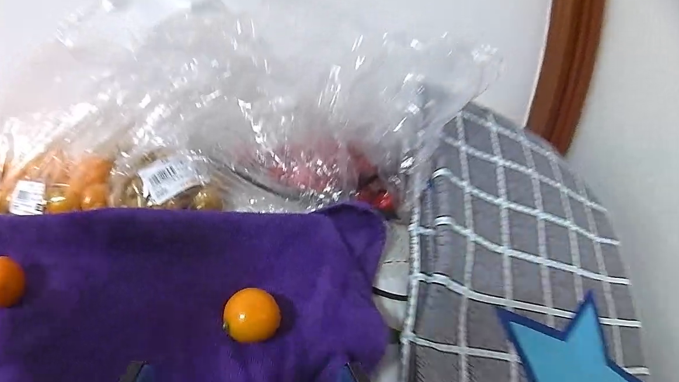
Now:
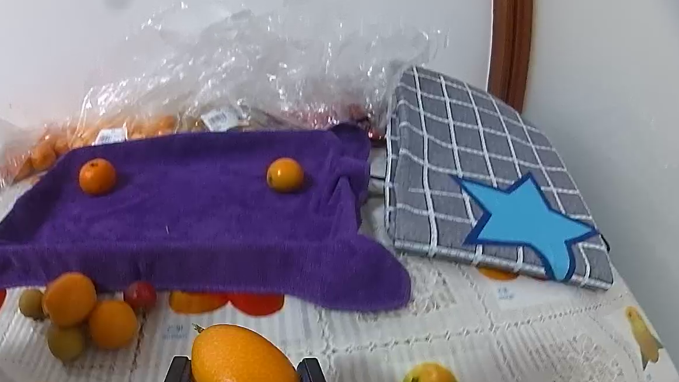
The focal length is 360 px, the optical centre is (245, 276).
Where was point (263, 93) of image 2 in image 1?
[231, 129]
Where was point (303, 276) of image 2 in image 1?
out of view
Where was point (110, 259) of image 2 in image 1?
out of view
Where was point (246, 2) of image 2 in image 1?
out of view
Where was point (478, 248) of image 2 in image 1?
out of view
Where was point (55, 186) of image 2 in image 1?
out of view
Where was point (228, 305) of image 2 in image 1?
out of view
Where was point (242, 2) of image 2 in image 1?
out of view
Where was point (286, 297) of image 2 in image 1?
out of view
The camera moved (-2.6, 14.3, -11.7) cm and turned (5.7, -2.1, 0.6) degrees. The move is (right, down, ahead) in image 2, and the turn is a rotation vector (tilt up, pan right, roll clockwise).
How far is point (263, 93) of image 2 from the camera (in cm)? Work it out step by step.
Same point in image 1: (231, 129)
Lens distortion: too large to triangulate
Estimated depth ≈ 41.9 cm
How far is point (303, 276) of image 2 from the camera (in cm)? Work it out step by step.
Same point in image 1: out of view, so can't triangulate
Estimated depth ≈ 23.3 cm
